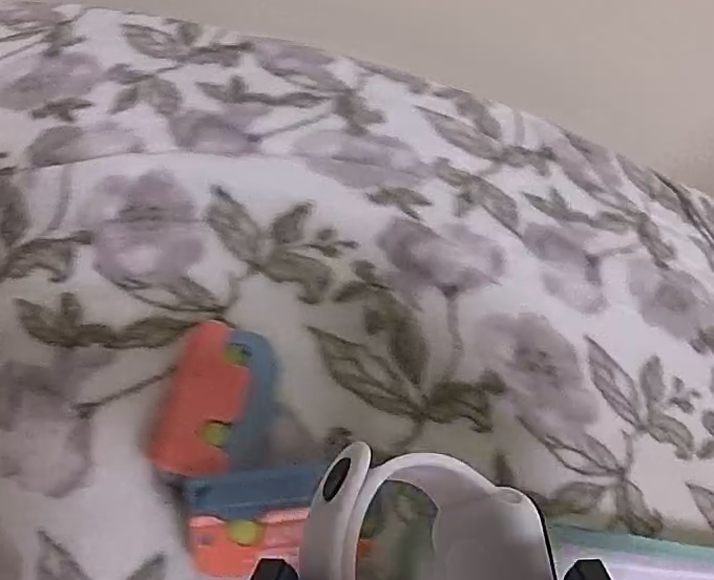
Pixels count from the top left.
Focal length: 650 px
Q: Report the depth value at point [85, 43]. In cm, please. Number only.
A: 39.4
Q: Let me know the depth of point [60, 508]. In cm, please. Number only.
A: 23.2
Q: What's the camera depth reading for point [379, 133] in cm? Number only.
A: 39.4
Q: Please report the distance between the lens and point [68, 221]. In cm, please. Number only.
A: 30.3
